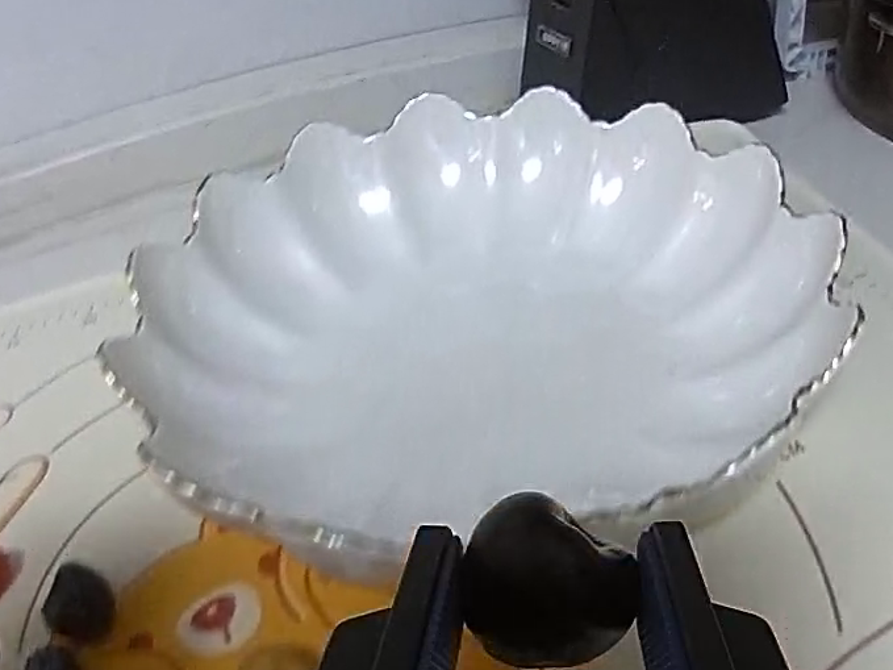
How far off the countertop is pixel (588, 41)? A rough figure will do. 81 mm
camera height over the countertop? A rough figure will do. 234 mm
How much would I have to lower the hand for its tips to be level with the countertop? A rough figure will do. 124 mm
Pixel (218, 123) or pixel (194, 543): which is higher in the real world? Pixel (218, 123)
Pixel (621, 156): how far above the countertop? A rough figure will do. 53 mm
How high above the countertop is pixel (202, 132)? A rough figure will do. 36 mm
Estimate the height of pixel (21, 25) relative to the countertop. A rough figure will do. 140 mm
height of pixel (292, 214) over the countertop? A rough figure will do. 43 mm
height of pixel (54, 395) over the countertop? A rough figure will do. 0 mm
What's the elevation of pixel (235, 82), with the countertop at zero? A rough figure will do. 59 mm
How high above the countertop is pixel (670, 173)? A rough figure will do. 52 mm
